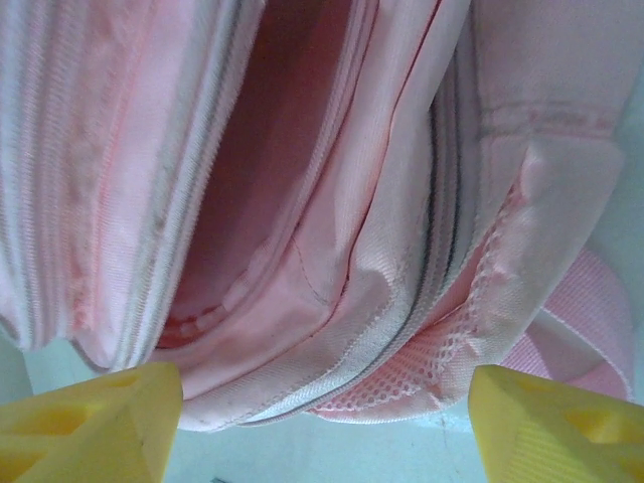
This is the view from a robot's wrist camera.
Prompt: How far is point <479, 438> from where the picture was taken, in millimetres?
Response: about 90 millimetres

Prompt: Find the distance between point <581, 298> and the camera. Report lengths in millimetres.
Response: about 125 millimetres

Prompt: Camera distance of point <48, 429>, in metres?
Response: about 0.071 metres

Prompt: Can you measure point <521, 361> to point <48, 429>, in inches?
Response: about 5.6 inches

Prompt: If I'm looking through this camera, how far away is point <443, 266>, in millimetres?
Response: about 98 millimetres

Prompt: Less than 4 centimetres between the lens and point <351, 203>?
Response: no

